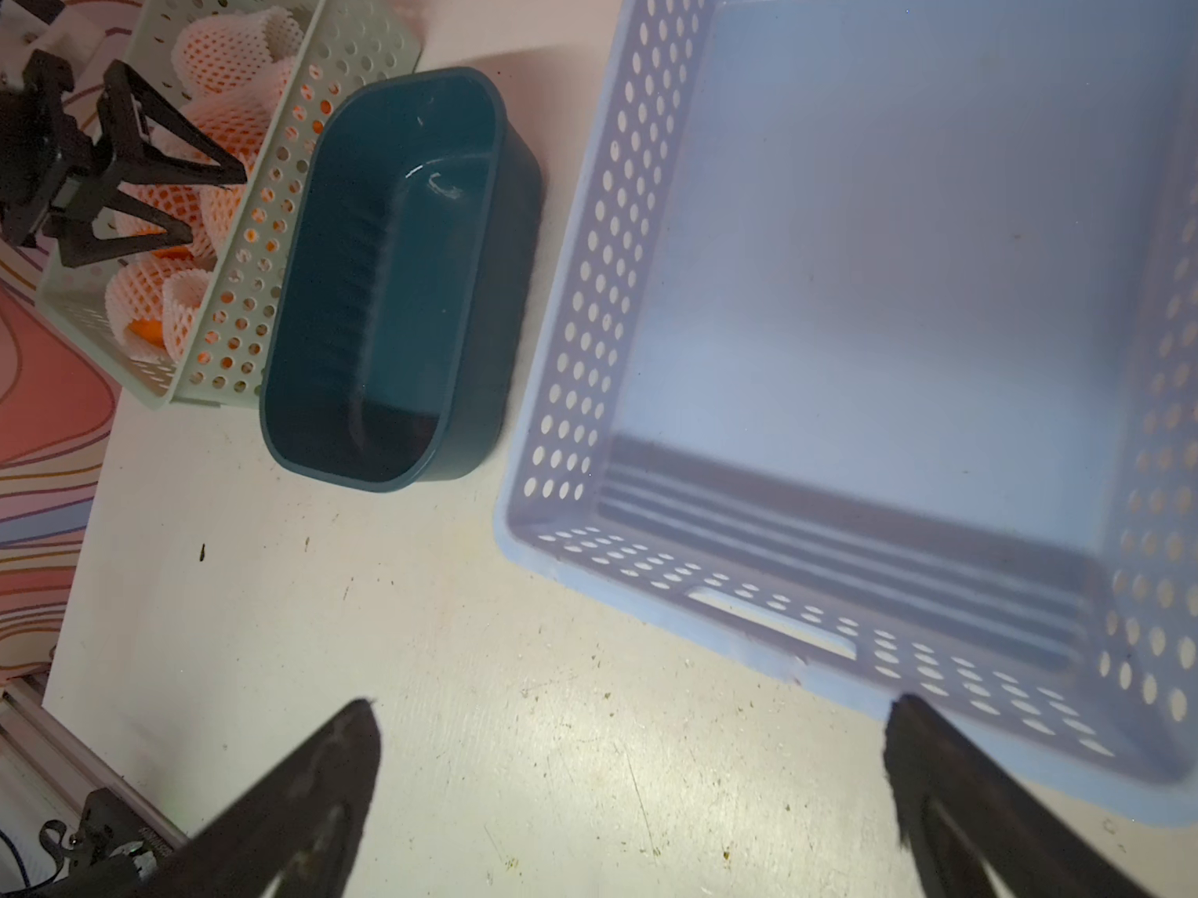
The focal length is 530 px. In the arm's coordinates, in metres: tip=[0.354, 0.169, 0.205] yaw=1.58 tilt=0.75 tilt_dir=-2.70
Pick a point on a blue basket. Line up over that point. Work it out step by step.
Blue basket: at (906, 422)
Going straight down, the gripper lands at: (749, 635)
Error right in the picture: about 0.066 m
Error up in the picture: about 0.086 m
Picture right, in the arm's axes = (cos(yaw), sin(yaw)) = (cos(1.58), sin(1.58)) = (-0.009, 1.000)
Picture up, in the arm's axes = (-sin(yaw), cos(yaw)) = (-1.000, -0.009)
Move = error right * picture right + error up * picture up = 0.066 * (-0.009, 1.000) + 0.086 * (-1.000, -0.009) = (-0.087, 0.065) m
Goal = tip + move = (0.354, 0.169) + (-0.087, 0.065) = (0.267, 0.234) m
Length of the move = sqrt((-0.087)^2 + 0.065^2) = 0.109 m
Lined up to begin with (within 0.02 m)? 0.109 >= 0.02, so no
